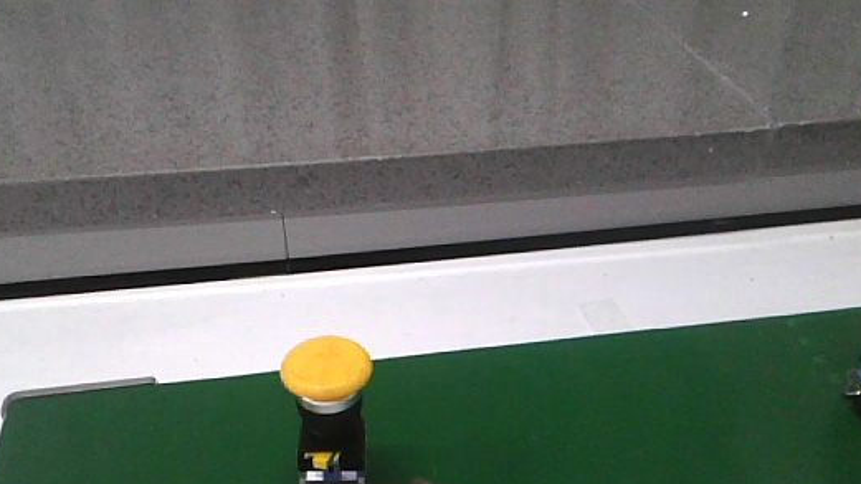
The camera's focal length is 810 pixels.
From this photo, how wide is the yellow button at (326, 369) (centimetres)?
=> 3.8 cm.
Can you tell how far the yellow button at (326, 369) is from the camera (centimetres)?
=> 34.3 cm.
